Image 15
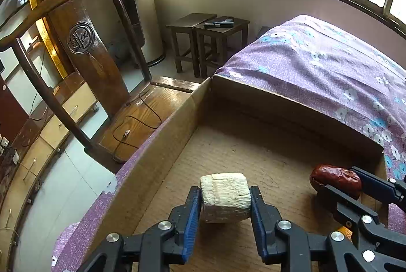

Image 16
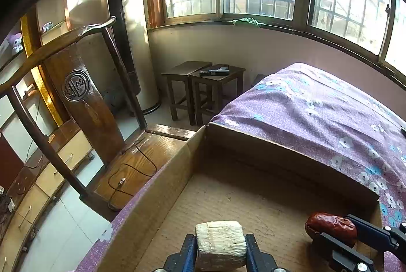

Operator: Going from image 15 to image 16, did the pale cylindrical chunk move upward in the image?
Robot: No.
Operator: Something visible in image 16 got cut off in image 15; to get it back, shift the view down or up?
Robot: Up.
